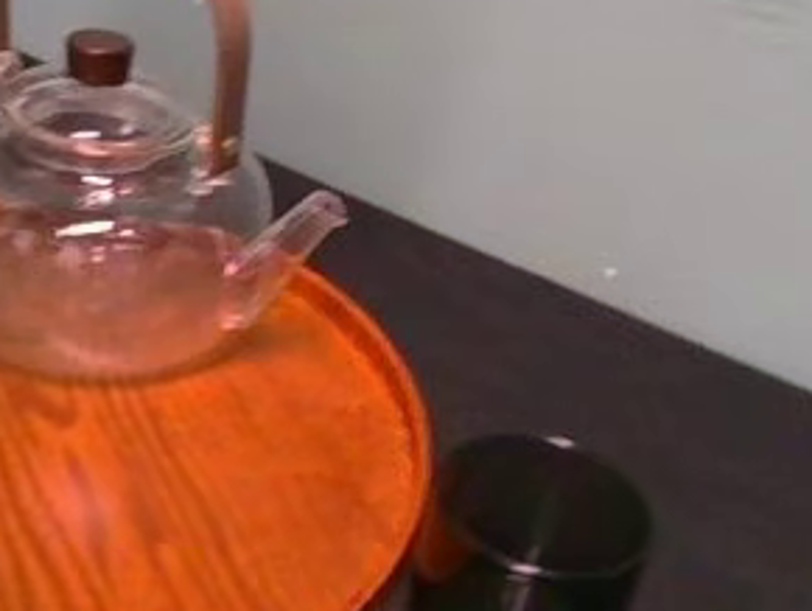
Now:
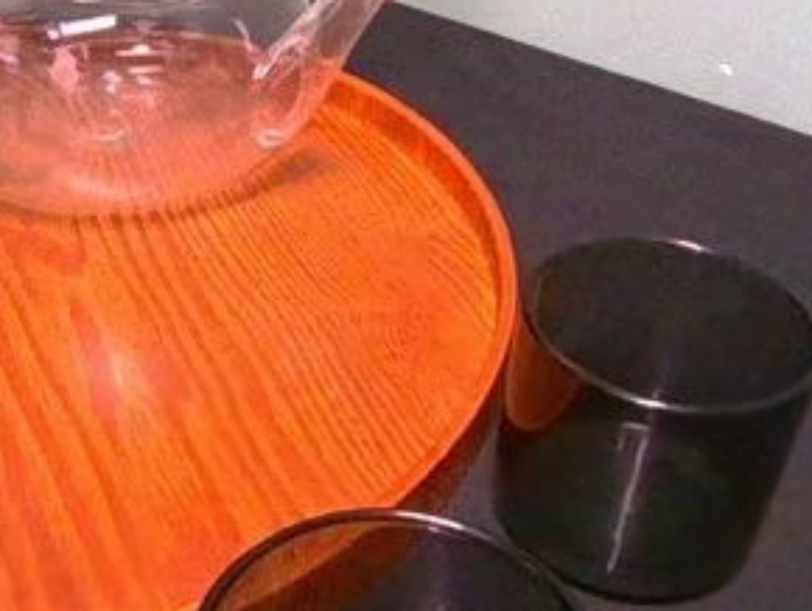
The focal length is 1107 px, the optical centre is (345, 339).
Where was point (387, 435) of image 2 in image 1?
[324, 580]
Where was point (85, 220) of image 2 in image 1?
[76, 381]
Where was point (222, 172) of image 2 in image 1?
[193, 347]
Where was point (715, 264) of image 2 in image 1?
[577, 458]
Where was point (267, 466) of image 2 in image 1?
[228, 601]
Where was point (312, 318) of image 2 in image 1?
[264, 475]
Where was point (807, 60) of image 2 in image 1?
[672, 270]
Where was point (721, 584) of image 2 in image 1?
out of view
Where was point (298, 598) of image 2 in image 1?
out of view
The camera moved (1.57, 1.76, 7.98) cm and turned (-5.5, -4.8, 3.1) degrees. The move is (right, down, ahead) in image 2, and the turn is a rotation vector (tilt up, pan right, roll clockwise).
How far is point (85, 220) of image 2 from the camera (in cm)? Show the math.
Match in image 1: (76, 381)
Lens distortion: small
Without the rotation = (76, 381) rotated by (5.5, 4.8, -3.1) degrees = (172, 287)
Disparity in x = 172 − 85 = 87 px
Pixels from centre = 172 − 345 = -173 px
Depth = (focal length × move right − pixels from centre × move ahead) / disparity = (1107 × 1.57 − (-173) × 7.98) / 87 = (1737.99 − (-1380.54)) / 87 = 3118.53 / 87 = 35.8 cm
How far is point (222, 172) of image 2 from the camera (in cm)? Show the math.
Match in image 1: (193, 347)
Lens distortion: small
Without the rotation = (193, 347) rotated by (5.5, 4.8, -3.1) degrees = (284, 247)
Disparity in y = 247 − 172 = 75 px
Pixels from centre = 247 − 339 = -92 px
Depth = (focal length × move down − pixels from centre × move ahead) / disparity = (1107 × 1.76 − (-92) × 7.98) / 75 = (1948.32 − (-734.16)) / 75 = 2682.48 / 75 = 35.8 cm
